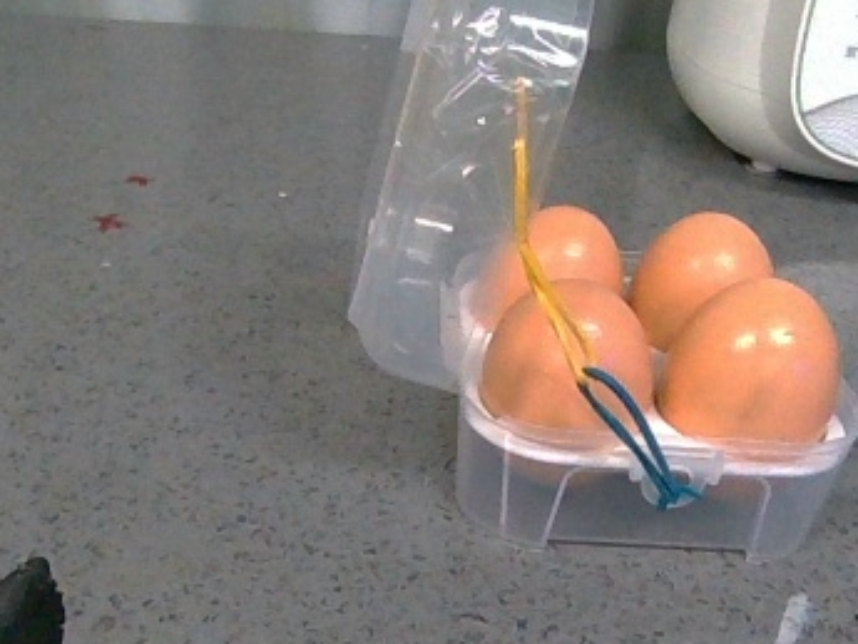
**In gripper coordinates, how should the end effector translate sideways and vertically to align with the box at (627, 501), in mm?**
52 mm to the right / 75 mm down

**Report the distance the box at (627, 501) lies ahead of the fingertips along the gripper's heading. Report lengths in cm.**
roughly 12 cm

